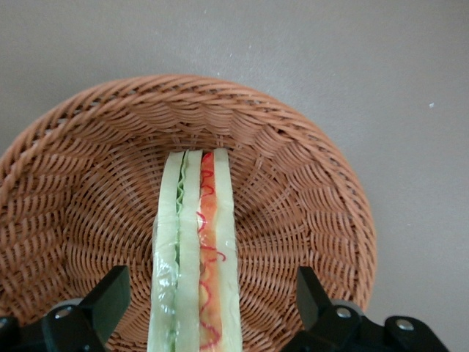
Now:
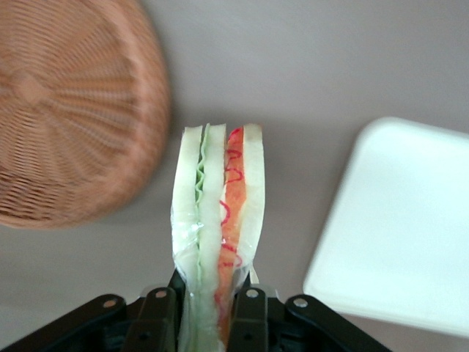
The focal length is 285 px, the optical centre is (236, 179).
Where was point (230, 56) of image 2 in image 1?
[394, 288]
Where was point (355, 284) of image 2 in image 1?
out of view
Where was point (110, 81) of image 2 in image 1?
[276, 276]
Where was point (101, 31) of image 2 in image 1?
[296, 233]
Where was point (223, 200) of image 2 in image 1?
moved
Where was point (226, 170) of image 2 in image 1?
moved
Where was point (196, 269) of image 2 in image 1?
moved
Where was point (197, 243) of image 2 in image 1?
moved
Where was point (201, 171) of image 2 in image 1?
moved
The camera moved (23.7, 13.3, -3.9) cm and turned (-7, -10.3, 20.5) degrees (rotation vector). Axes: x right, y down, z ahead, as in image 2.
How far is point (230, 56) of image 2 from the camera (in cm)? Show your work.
Same point in image 1: (394, 288)
Lens distortion: small
Corrected for the turn = (394, 288) rotated by (7, 10.3, -20.5) degrees = (489, 185)
Disparity in x = 489 − 230 = 259 px
Pixels from centre = 489 − 236 = 253 px
Depth = (focal length × move right − pixels from centre × move ahead) ÷ disparity = (285 × 23.7 − 253 × (-3.9)) ÷ 259 = (6754.5 − (-986.7)) ÷ 259 = 7741.2 ÷ 259 = 29.9 cm
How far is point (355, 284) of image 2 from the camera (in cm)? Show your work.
Same point in image 1: out of view, so can't triangulate
Estimated depth ≈ 39.4 cm
